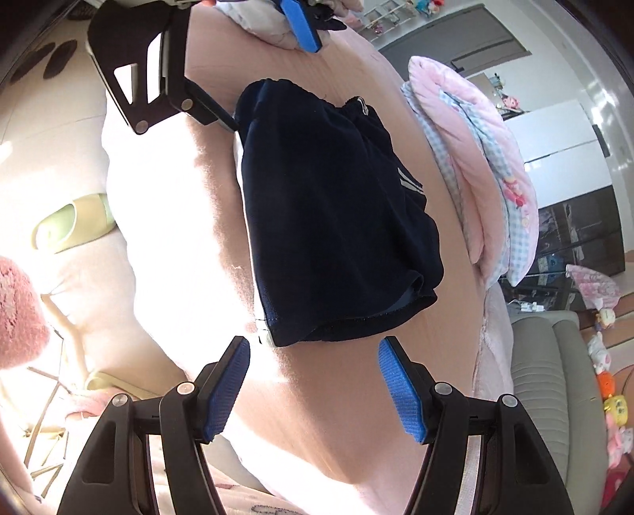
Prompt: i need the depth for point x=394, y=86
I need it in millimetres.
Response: I'd say 750 mm.

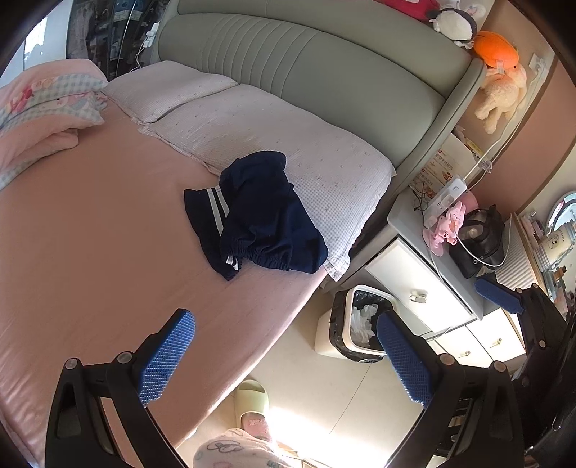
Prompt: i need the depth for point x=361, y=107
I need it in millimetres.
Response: I'd say 537 mm.

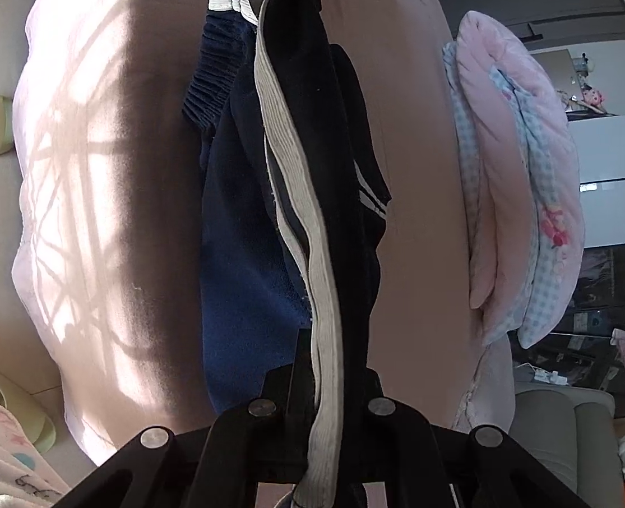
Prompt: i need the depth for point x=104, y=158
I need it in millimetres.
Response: I'd say 164 mm.

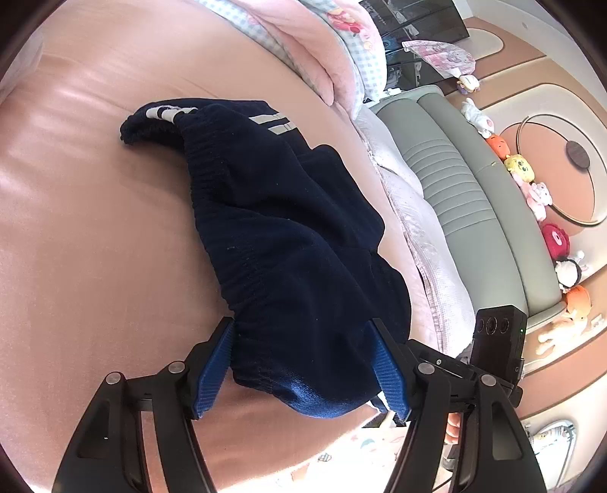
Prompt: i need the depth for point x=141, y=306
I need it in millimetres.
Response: I'd say 100 mm.

